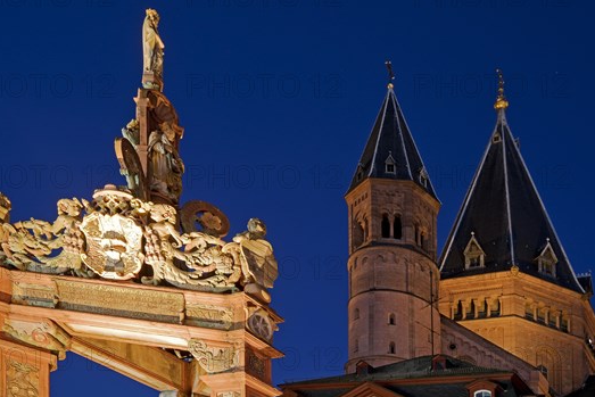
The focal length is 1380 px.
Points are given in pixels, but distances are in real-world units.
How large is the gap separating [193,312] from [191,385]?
7.48ft

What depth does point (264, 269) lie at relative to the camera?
11309mm

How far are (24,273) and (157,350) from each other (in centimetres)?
220

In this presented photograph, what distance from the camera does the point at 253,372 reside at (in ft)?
36.9

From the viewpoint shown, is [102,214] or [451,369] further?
[451,369]

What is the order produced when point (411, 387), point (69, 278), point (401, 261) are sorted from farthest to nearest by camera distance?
1. point (401, 261)
2. point (411, 387)
3. point (69, 278)

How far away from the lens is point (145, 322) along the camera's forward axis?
36.6 feet

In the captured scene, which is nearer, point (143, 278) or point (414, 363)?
point (143, 278)

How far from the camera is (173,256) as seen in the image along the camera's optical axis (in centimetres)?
1131

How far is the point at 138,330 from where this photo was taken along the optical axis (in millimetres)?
11267

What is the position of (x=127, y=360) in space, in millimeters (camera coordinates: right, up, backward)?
(-1555, -1482, -12623)

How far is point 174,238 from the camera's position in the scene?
1133cm

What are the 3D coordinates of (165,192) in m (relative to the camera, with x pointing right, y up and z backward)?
(-1.19, 0.05, -12.45)

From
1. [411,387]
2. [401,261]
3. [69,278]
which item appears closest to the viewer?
[69,278]

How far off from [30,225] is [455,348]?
226 feet

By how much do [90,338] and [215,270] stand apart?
1.49 m

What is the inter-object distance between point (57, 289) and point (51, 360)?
59 cm

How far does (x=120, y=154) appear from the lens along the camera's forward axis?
1180 centimetres

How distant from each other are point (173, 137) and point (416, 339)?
6338cm

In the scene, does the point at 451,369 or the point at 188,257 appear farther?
the point at 451,369

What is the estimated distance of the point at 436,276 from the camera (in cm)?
7959

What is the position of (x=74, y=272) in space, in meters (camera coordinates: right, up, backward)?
(-1.83, -0.61, -11.29)

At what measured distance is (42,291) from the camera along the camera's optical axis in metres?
11.3
